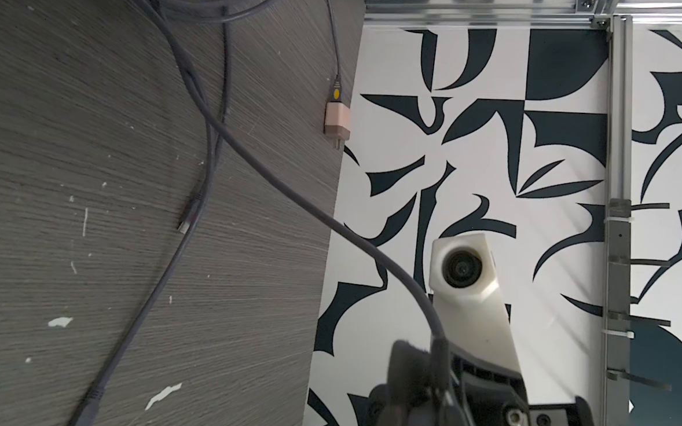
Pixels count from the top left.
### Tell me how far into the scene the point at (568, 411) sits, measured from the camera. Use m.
0.146 meters.

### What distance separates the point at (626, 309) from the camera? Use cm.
49.6 centimeters.

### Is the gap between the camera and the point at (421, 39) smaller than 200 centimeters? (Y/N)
Y.

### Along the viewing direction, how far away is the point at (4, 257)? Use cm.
24.2 centimeters.

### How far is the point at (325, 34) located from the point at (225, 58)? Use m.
0.237 meters.

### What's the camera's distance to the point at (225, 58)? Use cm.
38.3 centimeters.

